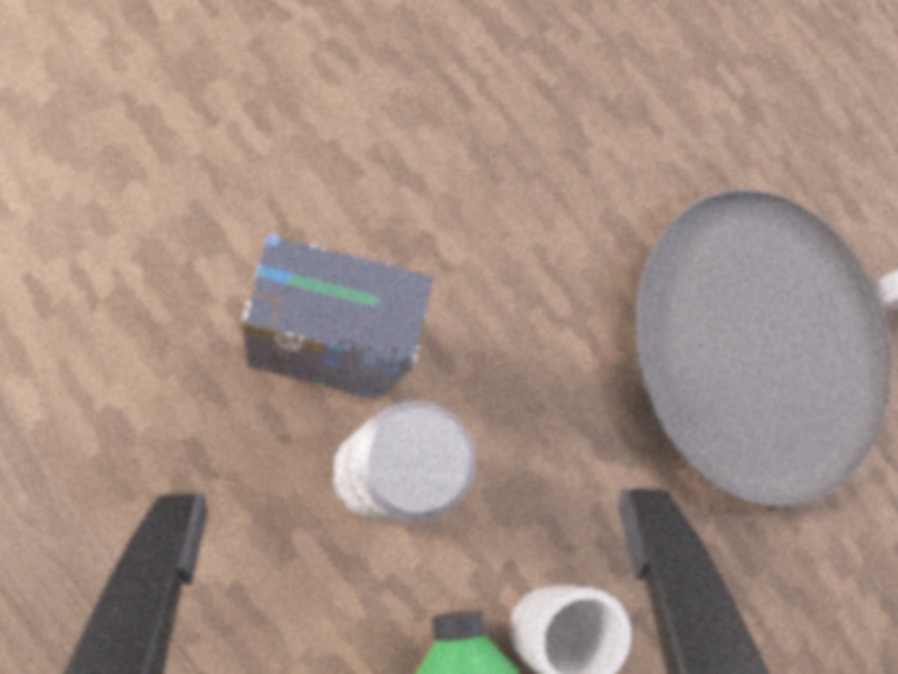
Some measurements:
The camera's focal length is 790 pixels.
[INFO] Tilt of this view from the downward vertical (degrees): 18
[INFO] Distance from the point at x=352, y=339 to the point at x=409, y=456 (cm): 6.4
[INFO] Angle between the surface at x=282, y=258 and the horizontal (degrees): 0
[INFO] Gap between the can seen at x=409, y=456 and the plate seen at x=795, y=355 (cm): 15.3
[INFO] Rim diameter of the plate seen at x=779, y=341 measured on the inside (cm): 22.8
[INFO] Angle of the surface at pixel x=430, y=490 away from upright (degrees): 90
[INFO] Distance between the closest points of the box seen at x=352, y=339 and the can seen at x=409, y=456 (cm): 1.8
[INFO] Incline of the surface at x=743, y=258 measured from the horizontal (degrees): 0
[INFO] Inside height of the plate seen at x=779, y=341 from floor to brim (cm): 1.6
